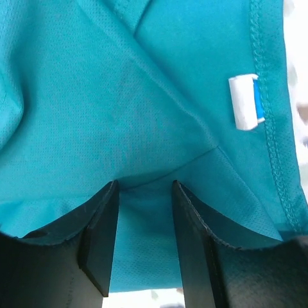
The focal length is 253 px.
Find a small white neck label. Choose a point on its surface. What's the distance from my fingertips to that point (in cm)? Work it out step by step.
Where the fingertips would meet: at (145, 188), depth ≈ 14.9 cm
Small white neck label: at (244, 103), depth ≈ 12.6 cm
Forward = object depth − fingertip depth = 12.6 − 14.9 = -2.3 cm
Right of the fingertips ≈ 5.0 cm
Down from the fingertips ≈ -4.5 cm
Straight-line distance = √(forward² + right² + down²) = √((-2.3)² + 5.0² + (-4.5)²) = 7.1 cm
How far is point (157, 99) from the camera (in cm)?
13.1
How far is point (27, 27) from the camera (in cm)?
12.4
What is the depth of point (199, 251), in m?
0.074
